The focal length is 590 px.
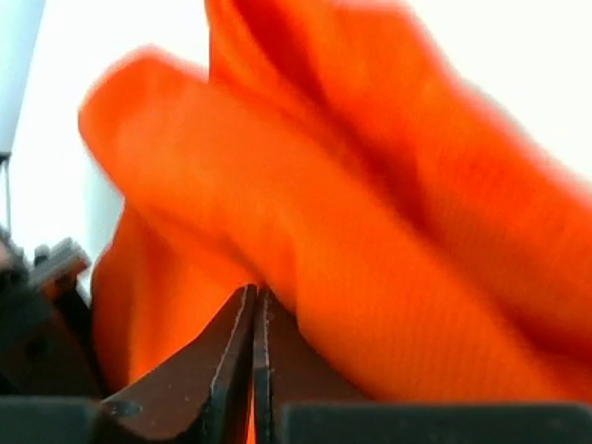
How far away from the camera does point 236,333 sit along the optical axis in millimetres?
110

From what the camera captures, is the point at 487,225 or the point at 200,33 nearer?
the point at 487,225

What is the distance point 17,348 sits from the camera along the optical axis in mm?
172

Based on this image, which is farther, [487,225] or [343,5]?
[343,5]

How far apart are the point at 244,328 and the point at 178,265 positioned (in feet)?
0.28

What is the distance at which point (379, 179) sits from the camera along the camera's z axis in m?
0.14

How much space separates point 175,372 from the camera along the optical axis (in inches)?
3.54

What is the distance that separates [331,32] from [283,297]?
0.07 metres

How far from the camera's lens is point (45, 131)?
0.57 m

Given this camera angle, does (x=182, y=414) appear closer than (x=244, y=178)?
Yes

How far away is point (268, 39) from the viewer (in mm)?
177

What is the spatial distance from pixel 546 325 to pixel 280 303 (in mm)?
55

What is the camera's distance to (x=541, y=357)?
0.11 meters

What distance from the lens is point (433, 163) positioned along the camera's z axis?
0.13 meters

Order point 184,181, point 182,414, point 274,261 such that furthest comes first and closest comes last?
point 184,181 → point 274,261 → point 182,414

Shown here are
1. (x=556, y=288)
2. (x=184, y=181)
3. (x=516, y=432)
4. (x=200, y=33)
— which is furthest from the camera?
(x=200, y=33)

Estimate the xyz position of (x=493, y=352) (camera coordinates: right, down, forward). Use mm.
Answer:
(35, 23, 104)

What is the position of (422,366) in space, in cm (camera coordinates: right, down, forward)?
(2.3, 2.7, 10.8)

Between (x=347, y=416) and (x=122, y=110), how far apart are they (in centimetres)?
16.9

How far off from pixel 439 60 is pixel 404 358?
7.0cm

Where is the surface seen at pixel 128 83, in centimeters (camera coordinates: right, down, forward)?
(-5.4, -4.4, 18.9)

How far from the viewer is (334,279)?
121mm

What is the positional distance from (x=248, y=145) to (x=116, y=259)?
0.09m
